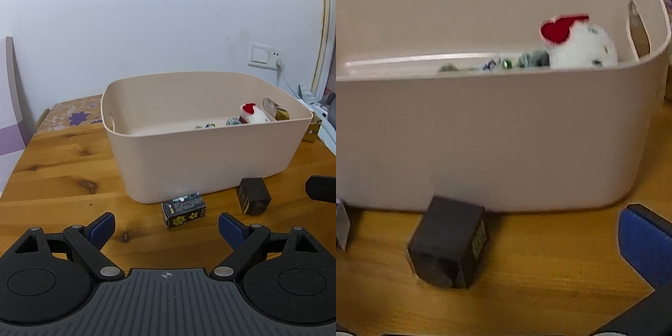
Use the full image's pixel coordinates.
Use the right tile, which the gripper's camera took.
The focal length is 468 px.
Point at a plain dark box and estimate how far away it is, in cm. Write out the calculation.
Pixel: (449, 241)
Edge pixels: (414, 231), (482, 255)
Size in pixels = √((482 − 414)² + (255 − 231)²) = 72 px
Actual size ≈ 4.1 cm
Distance from the camera = focal length × actual size / size in pixels = 468 × 4.1 / 72 = 26.6 cm
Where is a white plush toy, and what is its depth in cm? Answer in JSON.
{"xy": [584, 45], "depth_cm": 31.1}
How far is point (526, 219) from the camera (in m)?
0.288
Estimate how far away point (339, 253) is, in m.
0.279
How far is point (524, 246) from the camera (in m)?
0.273
